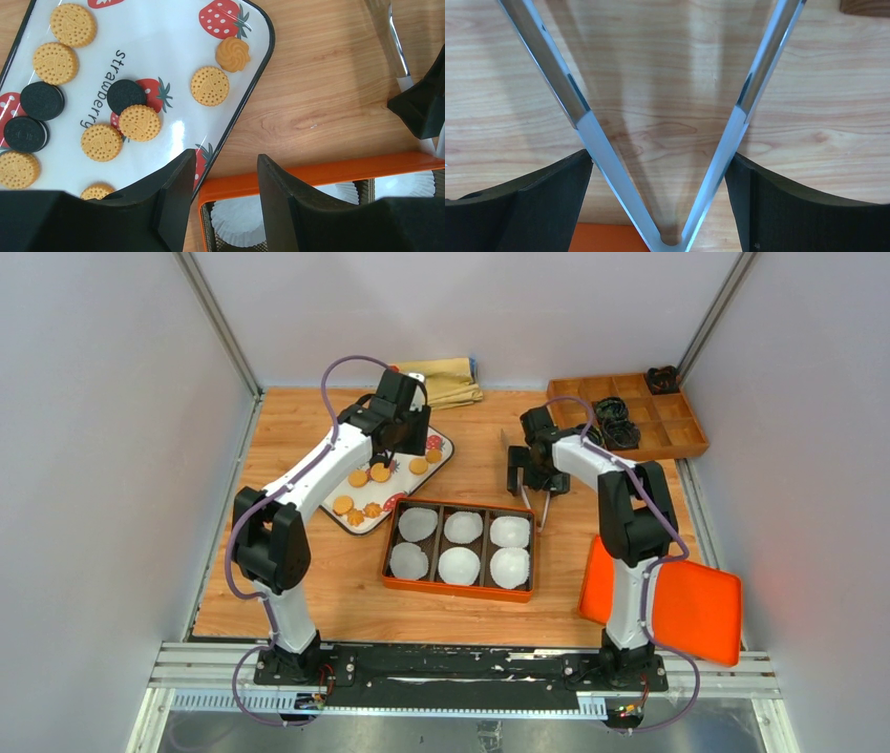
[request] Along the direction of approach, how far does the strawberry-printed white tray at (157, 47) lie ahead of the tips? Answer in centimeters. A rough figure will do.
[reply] about 17 centimeters
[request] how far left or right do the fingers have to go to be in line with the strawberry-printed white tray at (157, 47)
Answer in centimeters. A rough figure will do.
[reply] 9 centimeters left
